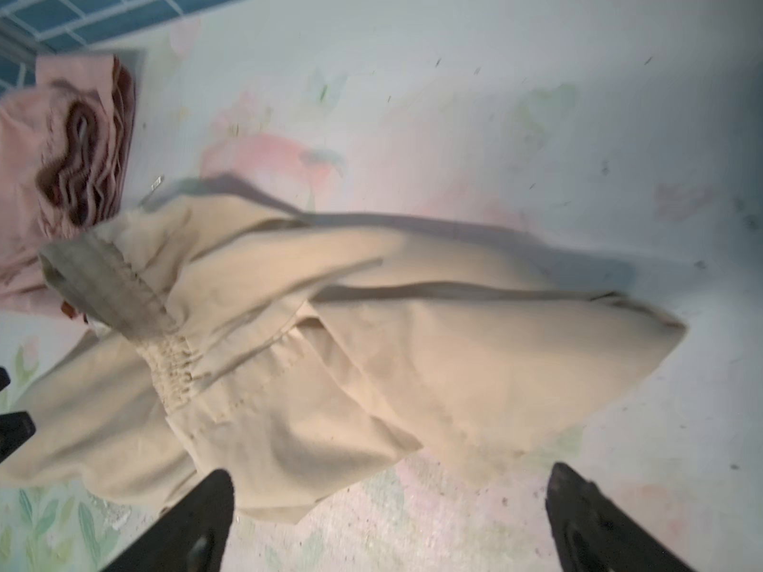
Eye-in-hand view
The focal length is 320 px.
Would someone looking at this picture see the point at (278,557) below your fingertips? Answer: Yes.
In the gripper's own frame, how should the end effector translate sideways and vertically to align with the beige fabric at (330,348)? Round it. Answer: It's 0.03 m left and 0.04 m down.
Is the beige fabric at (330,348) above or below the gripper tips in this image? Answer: The beige fabric at (330,348) appears above the gripper tips in the image.
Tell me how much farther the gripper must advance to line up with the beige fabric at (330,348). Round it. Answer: The beige fabric at (330,348): 0.12 m.
